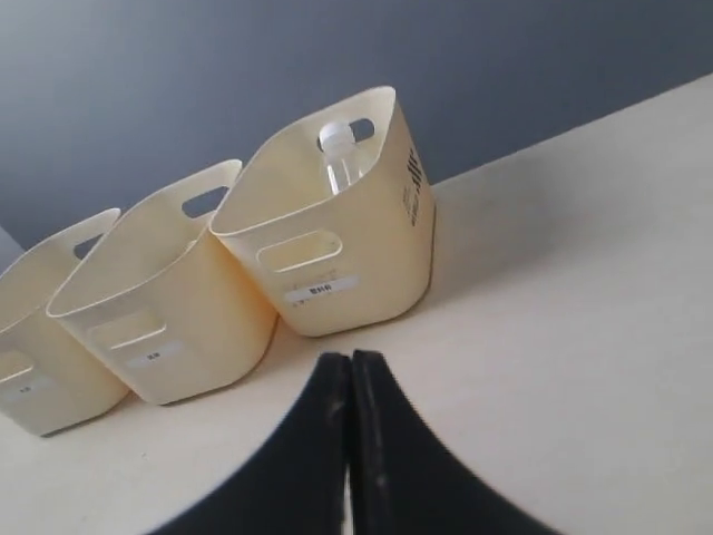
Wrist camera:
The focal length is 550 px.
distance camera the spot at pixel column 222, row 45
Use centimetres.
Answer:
92.0 cm.
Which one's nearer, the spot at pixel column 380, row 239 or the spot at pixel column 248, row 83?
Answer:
The spot at pixel column 380, row 239.
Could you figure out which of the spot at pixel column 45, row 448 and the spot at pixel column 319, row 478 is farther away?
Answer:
The spot at pixel column 45, row 448.
